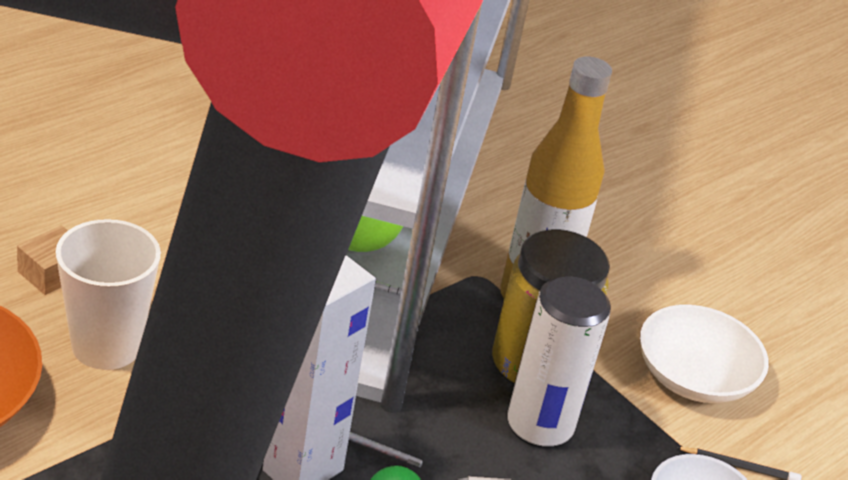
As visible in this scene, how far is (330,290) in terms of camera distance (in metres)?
0.698

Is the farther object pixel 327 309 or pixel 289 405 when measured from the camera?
pixel 289 405

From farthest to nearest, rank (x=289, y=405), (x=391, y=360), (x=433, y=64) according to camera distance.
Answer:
(x=391, y=360)
(x=289, y=405)
(x=433, y=64)

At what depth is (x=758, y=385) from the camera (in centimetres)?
122.3

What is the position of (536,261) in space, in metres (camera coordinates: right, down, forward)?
(0.086, 0.016, 1.157)

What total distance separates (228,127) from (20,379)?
55.3cm

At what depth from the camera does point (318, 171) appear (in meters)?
0.622

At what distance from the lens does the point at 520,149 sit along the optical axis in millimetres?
1471

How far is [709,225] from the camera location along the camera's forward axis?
142.2 cm

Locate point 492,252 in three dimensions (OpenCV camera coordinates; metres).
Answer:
(0.060, 0.011, 1.343)

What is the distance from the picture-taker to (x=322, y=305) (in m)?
0.702

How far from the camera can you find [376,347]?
120.5 centimetres

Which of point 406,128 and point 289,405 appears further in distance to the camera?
point 289,405

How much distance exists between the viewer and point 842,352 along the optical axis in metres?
1.308

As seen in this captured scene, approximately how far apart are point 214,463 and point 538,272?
451 mm

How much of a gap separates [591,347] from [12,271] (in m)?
0.475

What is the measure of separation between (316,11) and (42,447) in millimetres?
635
